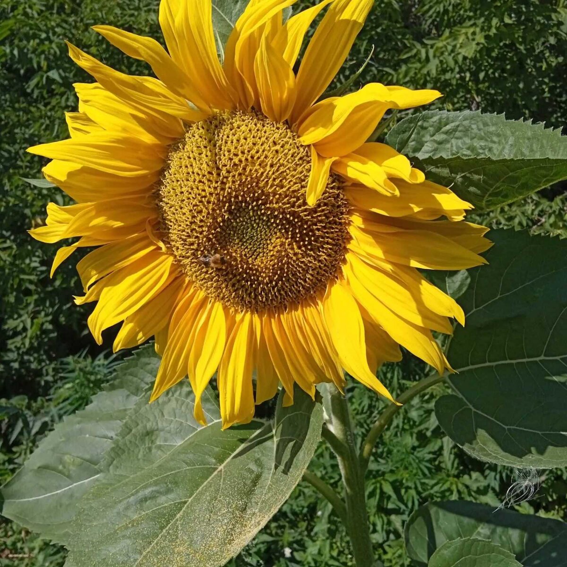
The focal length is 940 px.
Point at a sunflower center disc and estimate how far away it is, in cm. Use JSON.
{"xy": [249, 213], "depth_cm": 58.7}
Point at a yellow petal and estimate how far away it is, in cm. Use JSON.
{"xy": [355, 116], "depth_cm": 50.4}
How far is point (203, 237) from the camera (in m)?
0.60
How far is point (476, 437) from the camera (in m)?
0.60
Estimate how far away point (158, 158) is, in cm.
58.8
